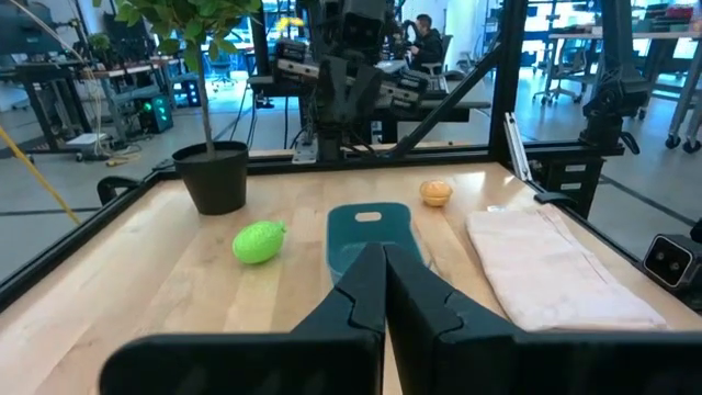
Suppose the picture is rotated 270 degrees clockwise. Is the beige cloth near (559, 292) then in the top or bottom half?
top
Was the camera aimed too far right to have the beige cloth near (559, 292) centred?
no
